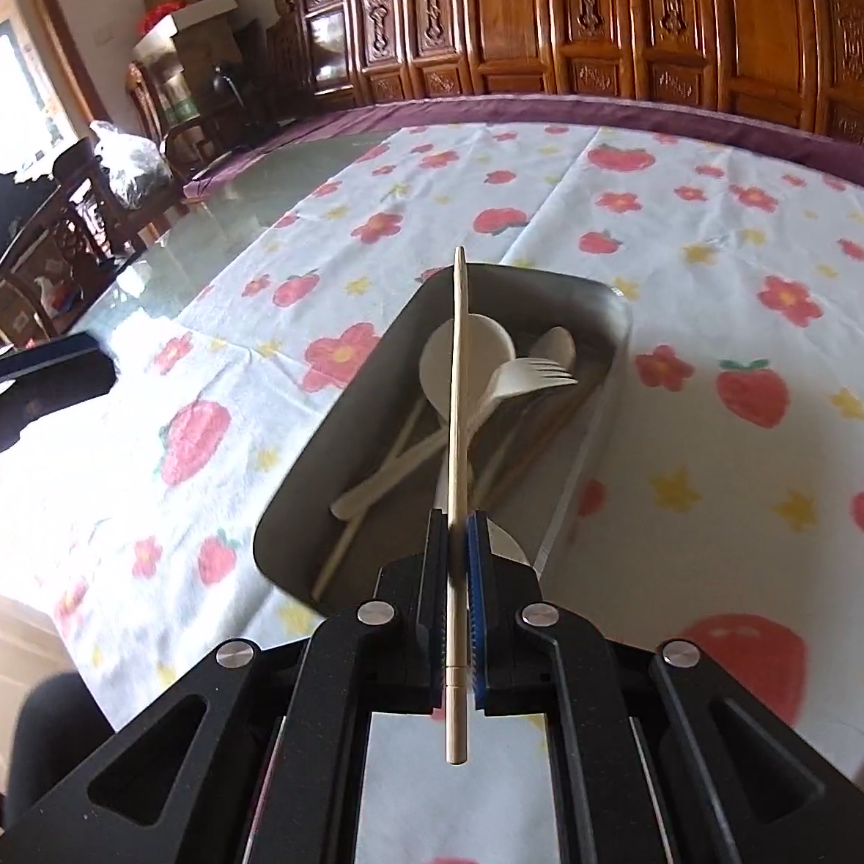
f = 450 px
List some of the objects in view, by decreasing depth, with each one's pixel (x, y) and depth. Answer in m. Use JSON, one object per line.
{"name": "clear plastic bag", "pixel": [135, 167], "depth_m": 1.237}
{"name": "carved wooden chair", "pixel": [188, 146], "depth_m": 1.223}
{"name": "white ladle", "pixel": [490, 346], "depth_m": 0.243}
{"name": "white plastic fork", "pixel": [519, 377], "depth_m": 0.228}
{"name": "gray metal tray", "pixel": [297, 530], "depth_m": 0.207}

